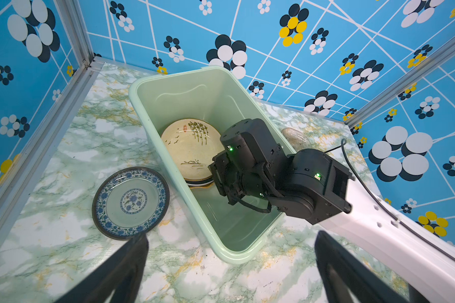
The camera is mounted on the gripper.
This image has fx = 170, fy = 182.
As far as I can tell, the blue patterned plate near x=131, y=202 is 39.5 cm from the camera.
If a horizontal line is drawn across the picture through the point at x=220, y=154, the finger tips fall below it.
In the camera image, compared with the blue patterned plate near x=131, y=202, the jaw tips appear lower.
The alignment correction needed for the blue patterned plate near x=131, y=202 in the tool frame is 22.3 cm left and 20.5 cm down.
